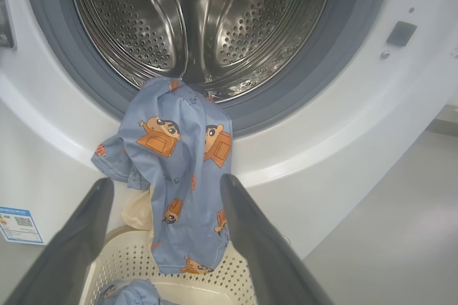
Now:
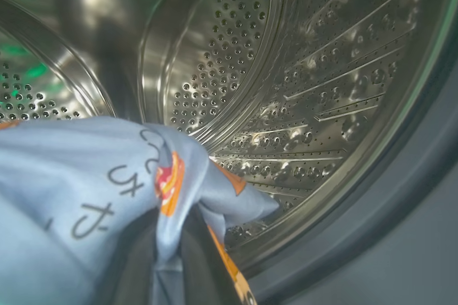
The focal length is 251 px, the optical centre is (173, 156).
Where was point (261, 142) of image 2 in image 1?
[279, 67]
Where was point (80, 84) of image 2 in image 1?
[169, 15]
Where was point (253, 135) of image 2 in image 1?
[275, 64]
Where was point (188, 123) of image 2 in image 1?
[232, 54]
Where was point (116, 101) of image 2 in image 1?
[188, 30]
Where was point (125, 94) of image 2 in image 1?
[195, 26]
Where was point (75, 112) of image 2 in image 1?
[161, 35]
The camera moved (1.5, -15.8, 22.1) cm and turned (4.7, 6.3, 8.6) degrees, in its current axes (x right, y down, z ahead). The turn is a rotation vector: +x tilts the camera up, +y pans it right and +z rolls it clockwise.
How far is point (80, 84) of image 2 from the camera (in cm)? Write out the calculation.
Same point in image 1: (169, 15)
Lens distortion: small
With the camera's turn undone = (169, 15) rotated by (-4.7, -6.3, -8.6) degrees = (123, 44)
Parallax in x = 123 - 80 = 43 px
Pixels from centre = 123 - 173 = -50 px
Depth = (focal length * move right - pixels from centre * move ahead) / parallax = (251 * 1.5 - (-50) * 22.1) / 43 = (376.5 - (-1105)) / 43 = 1481.5 / 43 = 34.5 cm
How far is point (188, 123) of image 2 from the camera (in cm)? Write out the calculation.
Same point in image 1: (232, 54)
Lens distortion: small
With the camera's turn undone = (232, 54) rotated by (-4.7, -6.3, -8.6) degrees = (189, 73)
Parallax in y = 73 - 123 = -50 px
Pixels from centre = 73 - 156 = -83 px
Depth = (focal length * move down - pixels from centre * move ahead) / parallax = (251 * (-15.8) - (-83) * 22.1) / (-50) = (-3965.8 - (-1834.3)) / (-50) = -2131.5 / (-50) = 42.6 cm
